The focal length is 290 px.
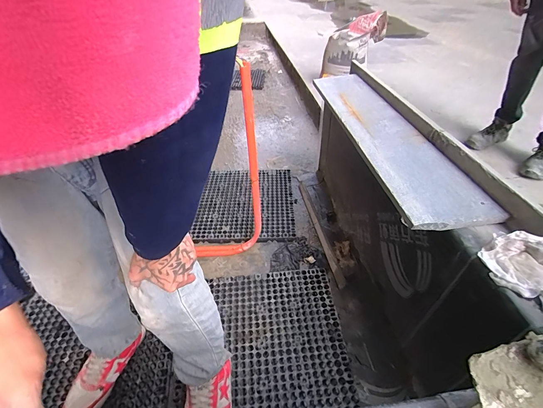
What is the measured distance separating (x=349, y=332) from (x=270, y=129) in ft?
4.72

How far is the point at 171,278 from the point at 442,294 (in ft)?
1.99

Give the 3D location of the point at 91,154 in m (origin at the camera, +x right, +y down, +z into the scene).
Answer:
(-0.057, -0.016, 0.090)

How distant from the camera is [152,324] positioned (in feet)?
1.73

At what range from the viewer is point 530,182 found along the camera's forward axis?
136.0 centimetres

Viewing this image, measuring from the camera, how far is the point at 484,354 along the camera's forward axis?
0.30m

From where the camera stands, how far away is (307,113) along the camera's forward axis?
6.989 feet

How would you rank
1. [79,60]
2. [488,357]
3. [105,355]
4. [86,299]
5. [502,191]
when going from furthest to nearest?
[105,355], [502,191], [86,299], [488,357], [79,60]

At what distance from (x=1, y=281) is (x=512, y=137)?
7.985 ft

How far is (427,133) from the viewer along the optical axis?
82.3 cm

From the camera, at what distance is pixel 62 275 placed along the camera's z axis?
1.614 feet

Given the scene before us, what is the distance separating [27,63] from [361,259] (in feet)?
3.65

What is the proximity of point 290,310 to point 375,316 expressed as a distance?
284mm

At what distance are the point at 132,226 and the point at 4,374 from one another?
16.0 cm

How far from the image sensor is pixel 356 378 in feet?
2.67

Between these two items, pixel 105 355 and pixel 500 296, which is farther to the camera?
pixel 105 355

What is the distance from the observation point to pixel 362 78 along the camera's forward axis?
118.5 cm

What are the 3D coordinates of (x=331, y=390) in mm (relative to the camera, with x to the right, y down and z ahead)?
(166, 510, 784)

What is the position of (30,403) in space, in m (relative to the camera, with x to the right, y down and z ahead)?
(-0.196, 0.162, 0.233)

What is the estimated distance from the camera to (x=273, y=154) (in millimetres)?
1758

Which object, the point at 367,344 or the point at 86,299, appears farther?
the point at 367,344

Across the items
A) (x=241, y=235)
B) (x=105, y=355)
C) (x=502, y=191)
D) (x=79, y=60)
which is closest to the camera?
(x=79, y=60)
